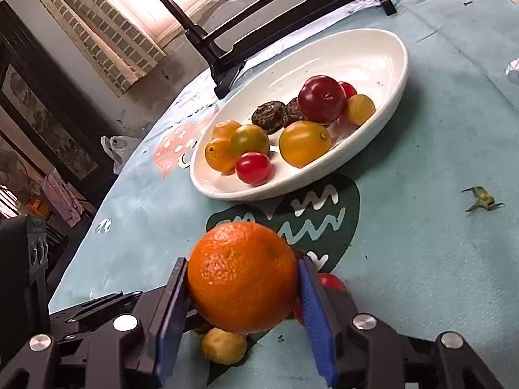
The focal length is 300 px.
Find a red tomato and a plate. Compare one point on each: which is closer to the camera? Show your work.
Red tomato: at (254, 168), depth ≈ 26.1 cm
Plate: at (369, 57), depth ≈ 28.8 cm
Compare the depths: 26.1 < 28.8
Closer to the camera: red tomato
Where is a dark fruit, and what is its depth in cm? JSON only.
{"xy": [268, 115], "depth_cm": 31.3}
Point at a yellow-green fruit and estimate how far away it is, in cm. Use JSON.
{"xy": [224, 348], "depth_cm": 16.3}
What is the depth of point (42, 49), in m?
1.338
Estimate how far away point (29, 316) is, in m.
0.120
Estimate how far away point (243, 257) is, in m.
0.102
